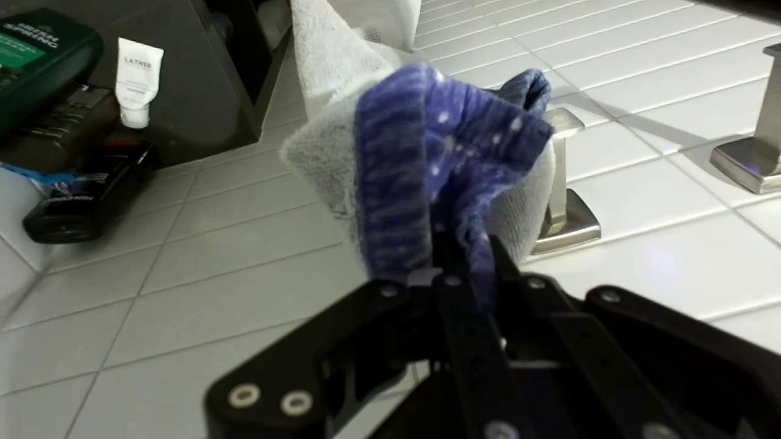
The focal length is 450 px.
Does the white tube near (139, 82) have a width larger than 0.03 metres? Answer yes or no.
yes

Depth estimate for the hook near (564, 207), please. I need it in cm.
29.8 centimetres

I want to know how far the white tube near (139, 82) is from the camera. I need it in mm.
522 millimetres

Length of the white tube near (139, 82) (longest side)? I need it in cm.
9.9 centimetres

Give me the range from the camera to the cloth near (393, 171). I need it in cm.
13.7 centimetres

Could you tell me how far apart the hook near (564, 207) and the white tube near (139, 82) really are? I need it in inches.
19.3 inches

